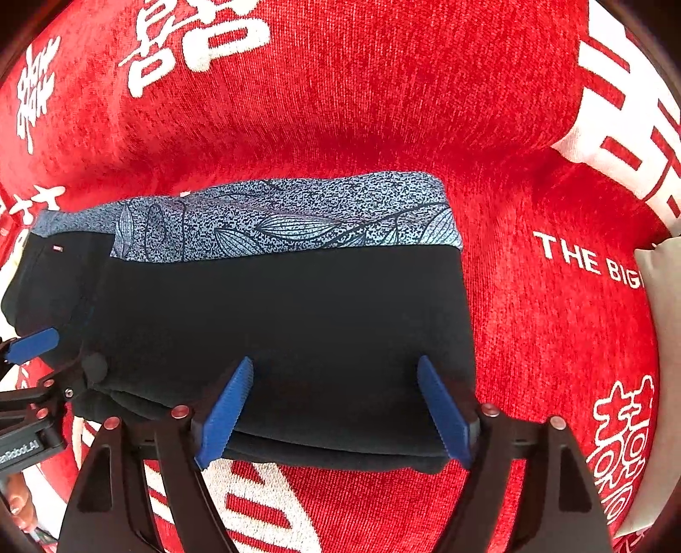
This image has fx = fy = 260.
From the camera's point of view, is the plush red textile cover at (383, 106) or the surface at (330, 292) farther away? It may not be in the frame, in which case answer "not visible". The plush red textile cover at (383, 106)
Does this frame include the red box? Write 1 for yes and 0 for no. 0
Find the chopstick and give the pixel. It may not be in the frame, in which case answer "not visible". not visible
